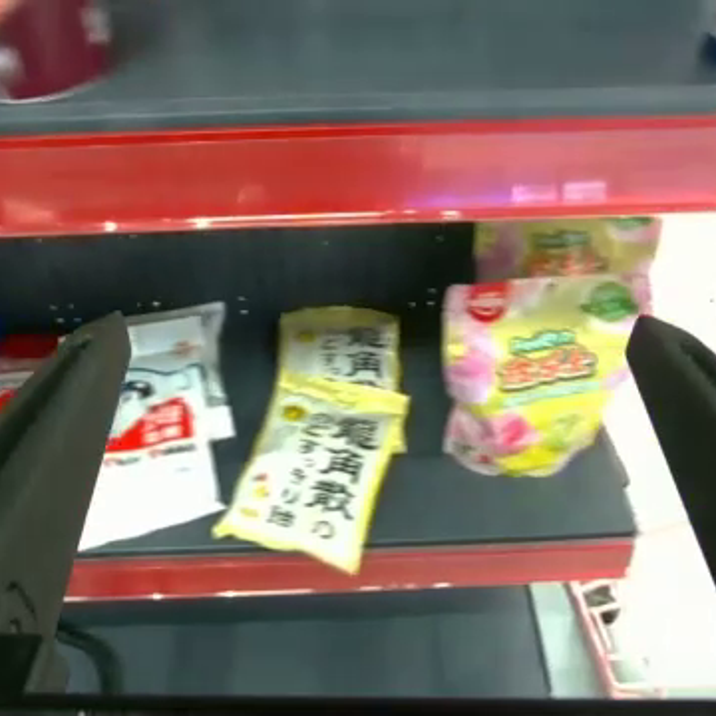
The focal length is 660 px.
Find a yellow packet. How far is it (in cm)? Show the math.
Position in the image: (319, 426)
Endpoints: (253, 448), (379, 487)
Size in the image = √((379 - 253)² + (487 - 448)²) = 132 px
True size ≈ 12.3 cm
Distance from the camera = focal length · true size / size in the image = 660 · 12.3 / 132 = 61.5 cm
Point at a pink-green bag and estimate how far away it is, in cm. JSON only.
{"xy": [537, 368], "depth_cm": 54.0}
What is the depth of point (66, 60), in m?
0.266
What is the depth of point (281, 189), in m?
0.273
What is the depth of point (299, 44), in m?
0.298
